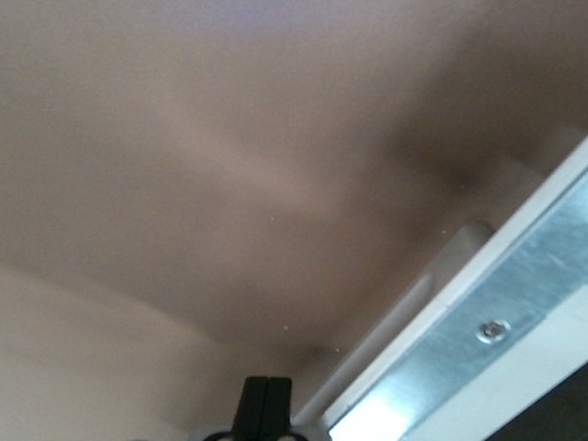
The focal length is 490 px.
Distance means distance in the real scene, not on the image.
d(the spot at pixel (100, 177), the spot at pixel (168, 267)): 1.6 in
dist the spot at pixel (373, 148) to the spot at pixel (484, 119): 1.3 in
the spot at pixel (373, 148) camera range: 5.8 in
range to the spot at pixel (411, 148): 5.8 in
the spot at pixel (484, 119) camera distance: 5.5 in
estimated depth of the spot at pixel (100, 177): 6.4 in
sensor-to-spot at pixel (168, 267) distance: 7.0 in
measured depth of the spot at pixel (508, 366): 6.0 in
